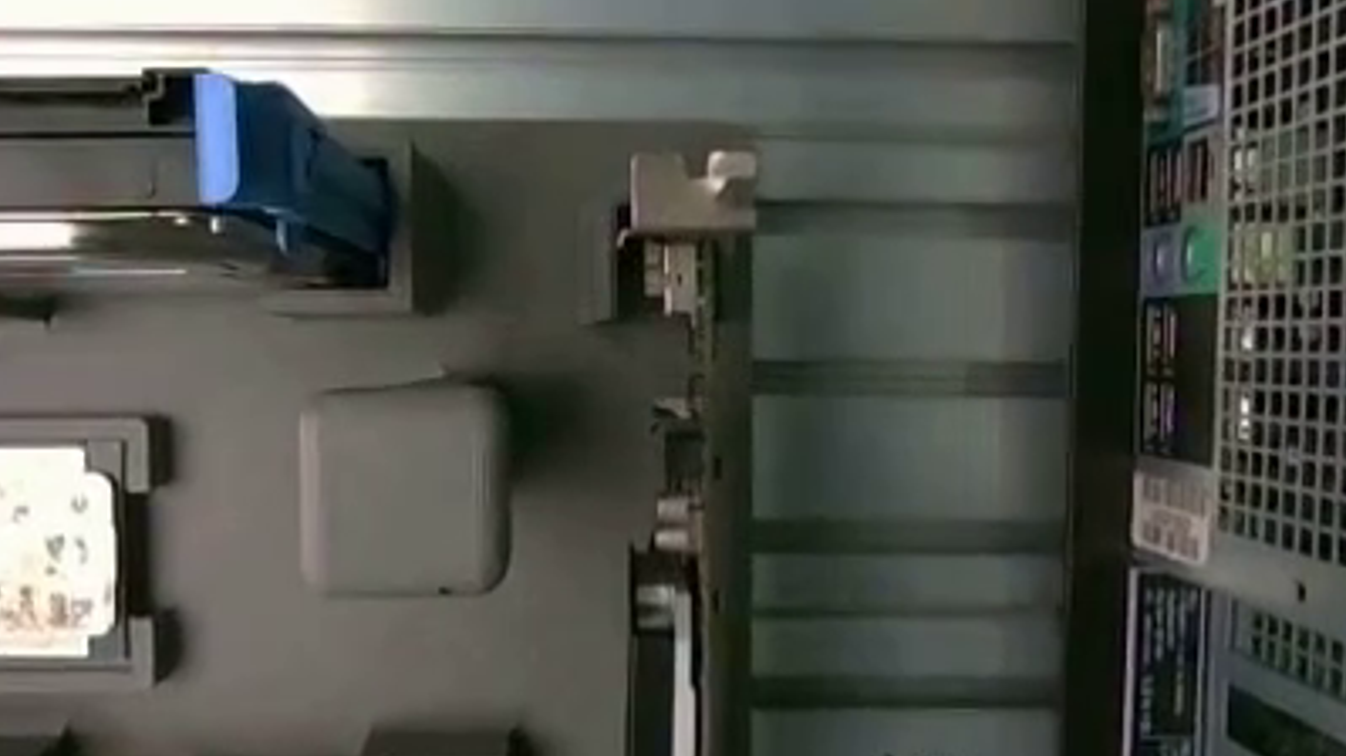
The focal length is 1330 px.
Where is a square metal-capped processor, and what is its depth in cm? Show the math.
Location: (35, 501)
Endpoints: (38, 420), (38, 690)
Size in pixels = 690 − 420 = 270 px
Actual size ≈ 6.4 cm
Distance from the camera = focal length × actual size / size in pixels = 1330 × 6.4 / 270 = 31.5 cm
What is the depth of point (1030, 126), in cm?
32.8
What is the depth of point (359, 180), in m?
0.255
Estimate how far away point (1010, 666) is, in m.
0.335
